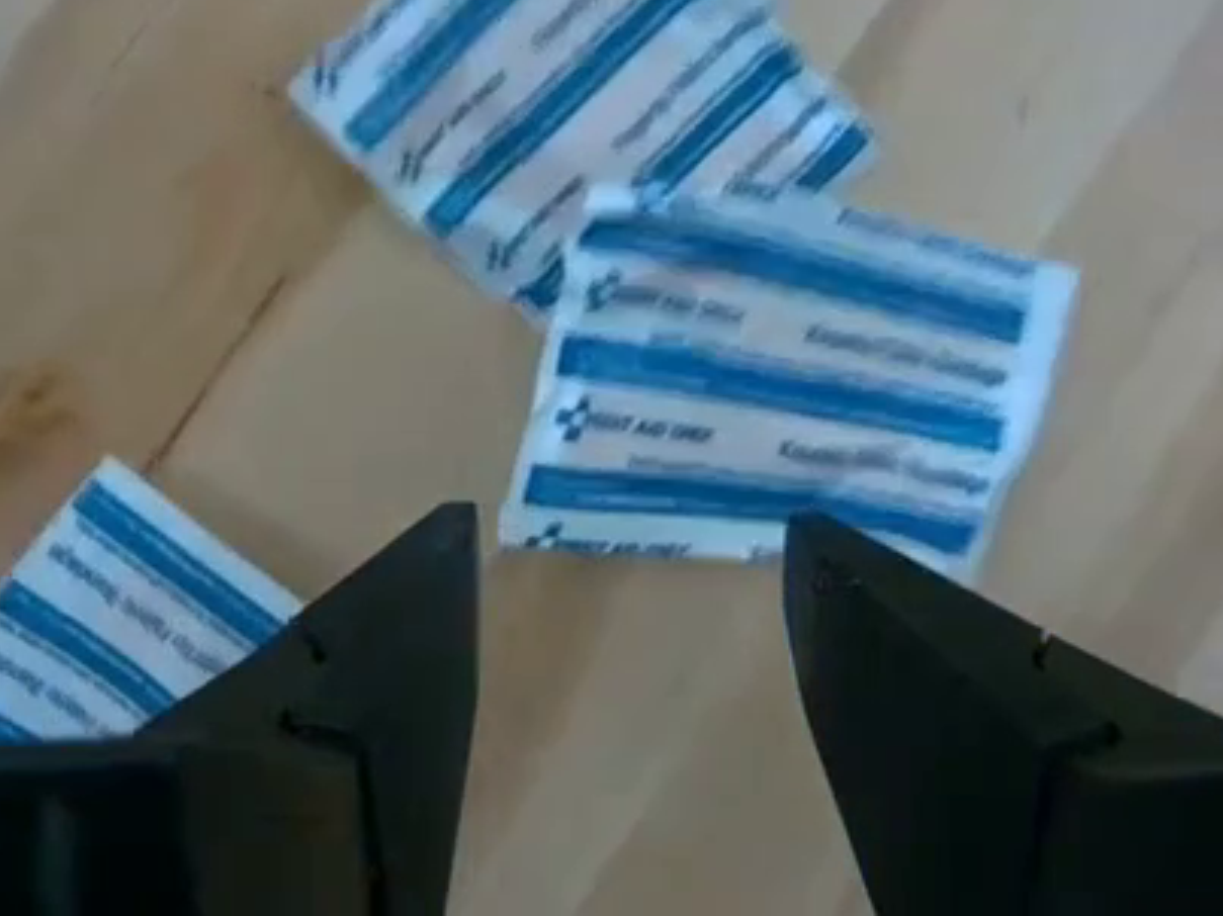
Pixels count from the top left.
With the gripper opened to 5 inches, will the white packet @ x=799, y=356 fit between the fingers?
Yes.
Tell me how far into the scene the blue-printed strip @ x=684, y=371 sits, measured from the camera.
6 inches.
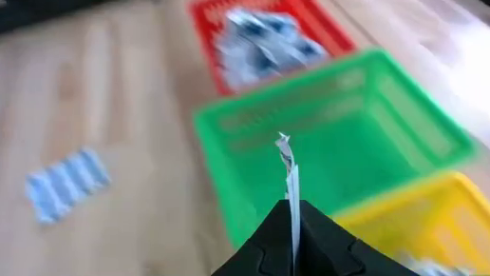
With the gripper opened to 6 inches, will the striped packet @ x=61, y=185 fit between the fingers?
Yes.
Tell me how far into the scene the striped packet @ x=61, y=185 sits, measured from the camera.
11 inches.
